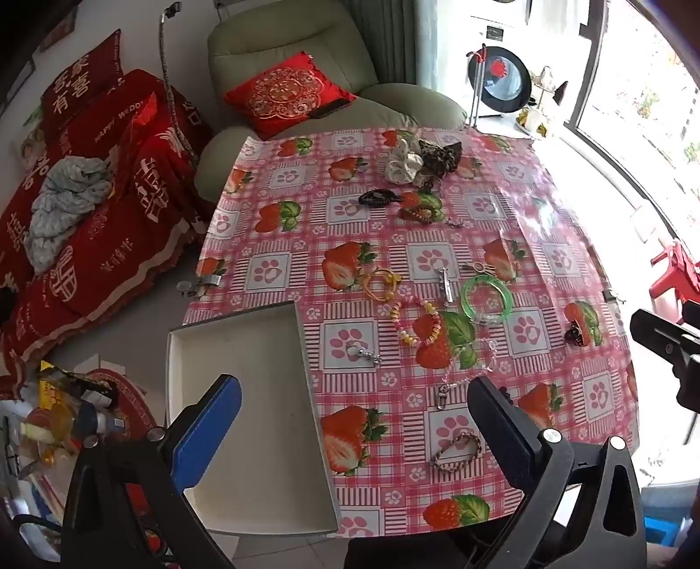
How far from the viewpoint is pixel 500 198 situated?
1.462ft

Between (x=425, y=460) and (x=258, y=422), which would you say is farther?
(x=258, y=422)

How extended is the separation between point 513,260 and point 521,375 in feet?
0.616

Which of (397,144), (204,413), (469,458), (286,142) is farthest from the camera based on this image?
(286,142)

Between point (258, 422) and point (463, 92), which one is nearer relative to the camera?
point (258, 422)

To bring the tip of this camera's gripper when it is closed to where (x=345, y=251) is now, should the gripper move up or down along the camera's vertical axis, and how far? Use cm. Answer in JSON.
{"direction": "up", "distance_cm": 10.9}

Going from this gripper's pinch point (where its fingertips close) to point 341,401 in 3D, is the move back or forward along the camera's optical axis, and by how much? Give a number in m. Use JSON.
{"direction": "forward", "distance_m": 0.184}

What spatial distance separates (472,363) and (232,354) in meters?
0.324

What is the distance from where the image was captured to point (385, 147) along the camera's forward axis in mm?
544

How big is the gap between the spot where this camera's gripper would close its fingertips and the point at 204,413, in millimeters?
74

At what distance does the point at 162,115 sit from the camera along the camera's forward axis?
78.1 cm

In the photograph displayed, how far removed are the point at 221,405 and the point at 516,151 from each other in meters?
0.768

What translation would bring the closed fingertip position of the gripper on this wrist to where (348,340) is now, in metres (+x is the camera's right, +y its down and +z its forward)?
(-0.006, 0.018, 0.219)

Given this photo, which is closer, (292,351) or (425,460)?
(425,460)

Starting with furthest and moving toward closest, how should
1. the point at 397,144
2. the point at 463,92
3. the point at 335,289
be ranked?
the point at 463,92, the point at 397,144, the point at 335,289

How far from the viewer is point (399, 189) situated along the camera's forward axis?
18.56 inches

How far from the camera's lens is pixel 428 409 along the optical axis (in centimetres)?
30.0

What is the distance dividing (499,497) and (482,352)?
0.200m

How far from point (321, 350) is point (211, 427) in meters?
0.270

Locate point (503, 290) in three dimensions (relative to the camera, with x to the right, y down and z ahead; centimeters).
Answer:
(22.6, -1.4, 36.0)

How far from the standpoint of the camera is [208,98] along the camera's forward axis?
1065 millimetres

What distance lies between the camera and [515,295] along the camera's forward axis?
1.161 feet

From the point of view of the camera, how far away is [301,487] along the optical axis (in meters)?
0.262

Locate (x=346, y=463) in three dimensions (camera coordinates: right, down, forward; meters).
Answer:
(-0.007, 0.195, 0.280)

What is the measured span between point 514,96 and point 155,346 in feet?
7.975

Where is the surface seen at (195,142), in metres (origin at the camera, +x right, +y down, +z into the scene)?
(-0.860, -0.857, 1.105)

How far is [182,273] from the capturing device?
1097mm
